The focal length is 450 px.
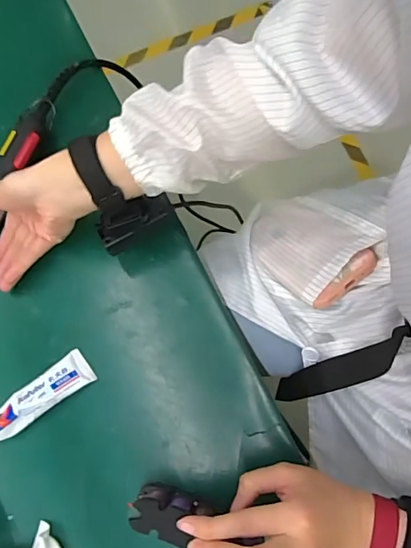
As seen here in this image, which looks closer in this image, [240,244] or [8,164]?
[8,164]

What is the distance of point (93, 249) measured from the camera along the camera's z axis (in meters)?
0.490

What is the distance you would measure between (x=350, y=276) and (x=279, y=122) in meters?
0.172

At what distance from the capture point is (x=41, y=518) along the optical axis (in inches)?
16.52

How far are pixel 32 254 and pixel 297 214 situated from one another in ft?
0.965

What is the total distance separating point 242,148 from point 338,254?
15.6 cm

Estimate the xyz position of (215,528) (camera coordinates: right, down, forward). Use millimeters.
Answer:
(7, 182, 307)

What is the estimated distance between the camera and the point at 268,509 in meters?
0.320

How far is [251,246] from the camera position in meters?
0.534

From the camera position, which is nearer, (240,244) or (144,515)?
(144,515)

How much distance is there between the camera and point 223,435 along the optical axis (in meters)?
0.435

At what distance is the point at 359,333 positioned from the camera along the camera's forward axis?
0.418 meters

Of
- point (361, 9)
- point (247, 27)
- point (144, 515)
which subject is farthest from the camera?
point (247, 27)

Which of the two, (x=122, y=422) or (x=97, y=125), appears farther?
(x=97, y=125)

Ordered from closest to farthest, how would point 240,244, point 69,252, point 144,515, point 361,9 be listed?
point 361,9
point 144,515
point 69,252
point 240,244

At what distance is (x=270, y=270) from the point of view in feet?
1.633

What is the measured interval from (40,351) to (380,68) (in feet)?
1.266

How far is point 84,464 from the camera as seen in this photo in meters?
0.436

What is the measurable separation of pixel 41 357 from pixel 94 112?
29.0cm

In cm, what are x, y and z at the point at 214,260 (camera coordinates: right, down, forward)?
(1.1, -1.5, 55.7)

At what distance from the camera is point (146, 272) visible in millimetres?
481

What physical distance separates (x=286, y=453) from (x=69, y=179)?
327mm

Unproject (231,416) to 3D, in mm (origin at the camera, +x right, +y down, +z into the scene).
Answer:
(26, 142, 438)
